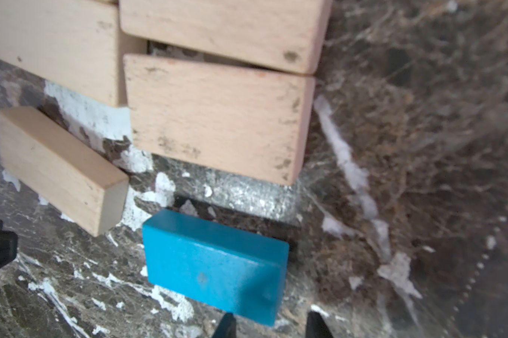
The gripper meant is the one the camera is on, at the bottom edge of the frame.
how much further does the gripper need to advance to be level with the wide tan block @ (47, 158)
That'd be 4.0 cm.
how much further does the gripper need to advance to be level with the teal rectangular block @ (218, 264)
That'd be 1.2 cm.
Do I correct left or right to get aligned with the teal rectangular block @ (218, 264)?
I'd say left.
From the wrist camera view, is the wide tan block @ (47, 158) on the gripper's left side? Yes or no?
Yes
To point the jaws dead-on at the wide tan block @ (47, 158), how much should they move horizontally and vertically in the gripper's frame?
Go 9.9 cm to the left and 4.8 cm up.
